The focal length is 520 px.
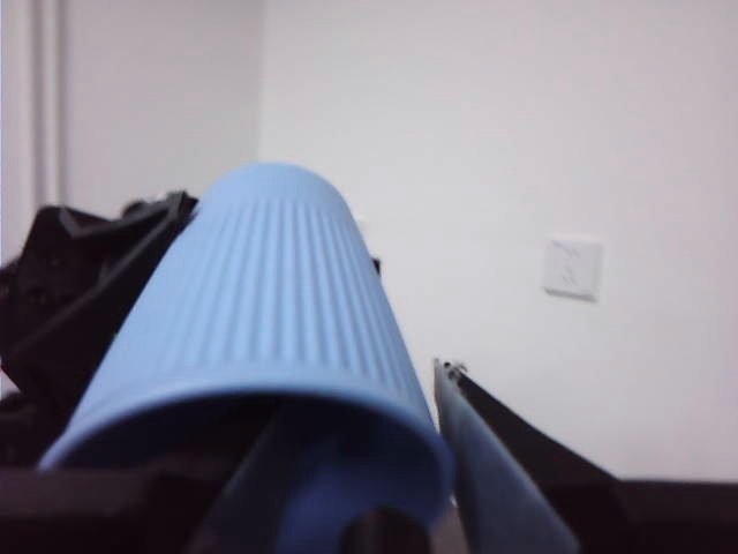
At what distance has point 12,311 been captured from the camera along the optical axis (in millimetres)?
172

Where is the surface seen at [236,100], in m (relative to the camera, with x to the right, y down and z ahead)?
(-0.381, -0.470, 1.406)

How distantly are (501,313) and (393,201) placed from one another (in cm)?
34.3

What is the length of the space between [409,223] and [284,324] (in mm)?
1005

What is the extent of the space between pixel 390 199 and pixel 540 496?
1.07m

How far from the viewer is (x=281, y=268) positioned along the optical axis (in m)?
0.10

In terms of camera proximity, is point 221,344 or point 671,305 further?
point 671,305

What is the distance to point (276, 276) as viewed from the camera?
10.2cm

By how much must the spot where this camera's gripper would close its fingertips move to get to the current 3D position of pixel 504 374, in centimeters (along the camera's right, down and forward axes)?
(22.6, 14.9, 81.1)

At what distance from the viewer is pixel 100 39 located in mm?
1231

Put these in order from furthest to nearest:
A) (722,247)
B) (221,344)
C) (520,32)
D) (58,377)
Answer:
(520,32)
(722,247)
(58,377)
(221,344)

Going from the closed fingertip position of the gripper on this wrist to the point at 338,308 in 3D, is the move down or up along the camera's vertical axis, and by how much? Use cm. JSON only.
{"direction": "up", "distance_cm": 2.3}

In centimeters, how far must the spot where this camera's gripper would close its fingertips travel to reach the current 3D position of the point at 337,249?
3.7

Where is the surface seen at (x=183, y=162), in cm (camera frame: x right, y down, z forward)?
(-52.2, -30.4, 140.3)

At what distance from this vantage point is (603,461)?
0.80 meters

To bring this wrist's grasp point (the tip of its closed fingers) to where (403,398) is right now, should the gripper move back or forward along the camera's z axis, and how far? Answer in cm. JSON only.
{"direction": "back", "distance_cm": 3.7}

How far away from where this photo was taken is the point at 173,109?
1349mm

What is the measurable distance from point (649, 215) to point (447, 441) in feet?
2.52

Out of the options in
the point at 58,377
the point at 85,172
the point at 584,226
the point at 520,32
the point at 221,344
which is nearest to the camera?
the point at 221,344

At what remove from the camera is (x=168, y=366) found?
3.08 inches

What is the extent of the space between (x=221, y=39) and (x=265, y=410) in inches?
57.10

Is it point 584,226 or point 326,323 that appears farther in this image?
point 584,226

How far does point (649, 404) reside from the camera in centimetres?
75.1

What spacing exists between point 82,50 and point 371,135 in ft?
2.36

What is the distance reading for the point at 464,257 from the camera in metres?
0.99

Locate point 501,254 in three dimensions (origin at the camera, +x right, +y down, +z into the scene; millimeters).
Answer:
(220, -37, 933)

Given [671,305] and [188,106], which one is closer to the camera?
[671,305]
